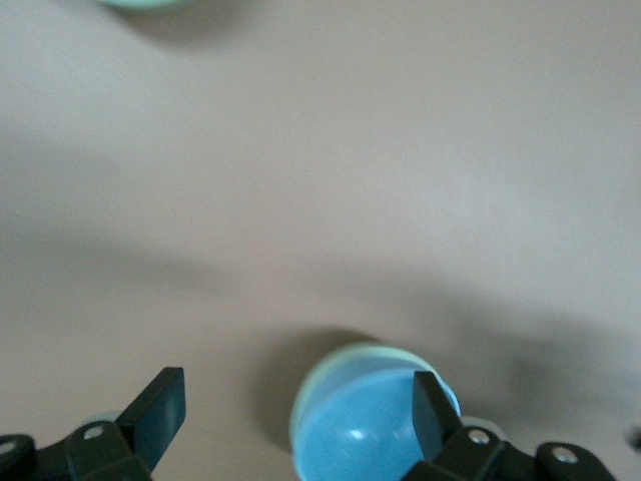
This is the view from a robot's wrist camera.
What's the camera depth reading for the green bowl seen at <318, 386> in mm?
302 millimeters.
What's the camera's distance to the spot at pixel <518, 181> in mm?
351 millimeters.
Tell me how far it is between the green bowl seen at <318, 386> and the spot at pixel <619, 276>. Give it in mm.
317 millimeters.
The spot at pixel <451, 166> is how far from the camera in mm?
340 millimeters.
